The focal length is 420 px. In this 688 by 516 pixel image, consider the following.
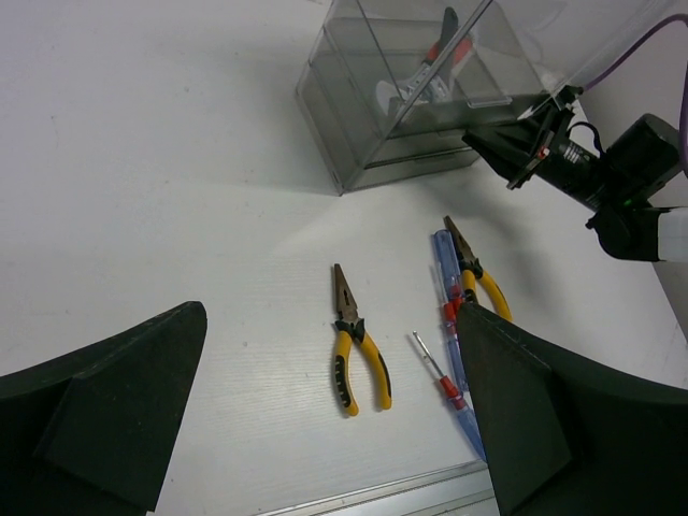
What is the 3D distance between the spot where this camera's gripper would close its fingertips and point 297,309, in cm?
29.1

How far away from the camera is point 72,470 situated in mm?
79

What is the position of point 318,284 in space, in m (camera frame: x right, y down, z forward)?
(-0.031, 0.022, 0.457)

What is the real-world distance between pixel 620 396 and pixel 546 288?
0.59m

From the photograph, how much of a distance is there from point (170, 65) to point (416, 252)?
0.37 m

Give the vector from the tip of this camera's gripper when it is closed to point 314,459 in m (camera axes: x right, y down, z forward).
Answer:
(-0.024, 0.163, 0.234)

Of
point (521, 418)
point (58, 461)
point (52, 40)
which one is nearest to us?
point (58, 461)

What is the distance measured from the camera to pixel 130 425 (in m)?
0.10

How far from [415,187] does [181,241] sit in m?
0.31

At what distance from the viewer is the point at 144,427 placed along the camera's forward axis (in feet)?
0.35

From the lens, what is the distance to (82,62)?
44.3 centimetres

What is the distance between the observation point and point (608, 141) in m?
0.91

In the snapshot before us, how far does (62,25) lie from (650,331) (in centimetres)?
90.7

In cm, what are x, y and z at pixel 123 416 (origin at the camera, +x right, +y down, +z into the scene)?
(-5.2, 3.5, 9.6)

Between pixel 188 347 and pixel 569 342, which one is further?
pixel 569 342

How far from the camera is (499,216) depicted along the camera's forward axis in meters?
0.62

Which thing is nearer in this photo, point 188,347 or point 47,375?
point 47,375

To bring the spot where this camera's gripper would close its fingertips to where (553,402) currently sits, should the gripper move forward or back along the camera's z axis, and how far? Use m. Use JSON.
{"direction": "back", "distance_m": 0.069}

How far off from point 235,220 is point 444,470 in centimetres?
33.9

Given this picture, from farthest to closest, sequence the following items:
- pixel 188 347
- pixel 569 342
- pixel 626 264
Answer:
1. pixel 626 264
2. pixel 569 342
3. pixel 188 347

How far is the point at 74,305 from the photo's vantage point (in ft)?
1.16

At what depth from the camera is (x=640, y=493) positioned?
2.42 inches

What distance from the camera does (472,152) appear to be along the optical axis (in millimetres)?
579

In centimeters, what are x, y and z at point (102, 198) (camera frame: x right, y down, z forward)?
(-23.3, -6.3, 39.8)

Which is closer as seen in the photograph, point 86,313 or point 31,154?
point 86,313

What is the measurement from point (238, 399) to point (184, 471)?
0.229ft

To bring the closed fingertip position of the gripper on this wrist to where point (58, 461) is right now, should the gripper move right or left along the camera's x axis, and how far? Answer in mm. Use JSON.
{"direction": "left", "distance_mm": 46}
